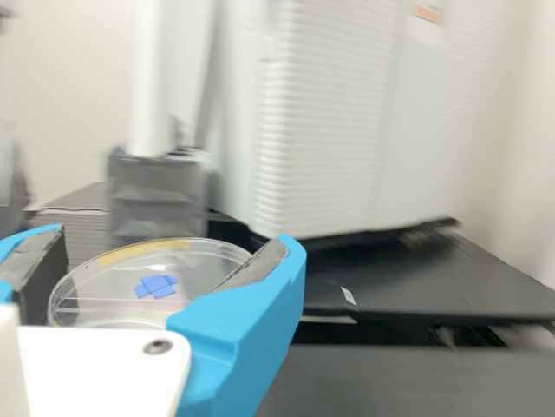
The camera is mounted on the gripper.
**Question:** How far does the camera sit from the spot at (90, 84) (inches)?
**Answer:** 33.4 inches

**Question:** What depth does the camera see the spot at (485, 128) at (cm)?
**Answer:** 47.9 centimeters

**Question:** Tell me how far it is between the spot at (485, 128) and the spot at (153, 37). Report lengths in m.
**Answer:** 0.398 meters

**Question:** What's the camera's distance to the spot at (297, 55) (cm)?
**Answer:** 32.4 centimeters

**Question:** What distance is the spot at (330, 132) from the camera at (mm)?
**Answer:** 357 millimeters

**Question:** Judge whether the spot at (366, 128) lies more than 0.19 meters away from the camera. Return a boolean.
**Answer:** True

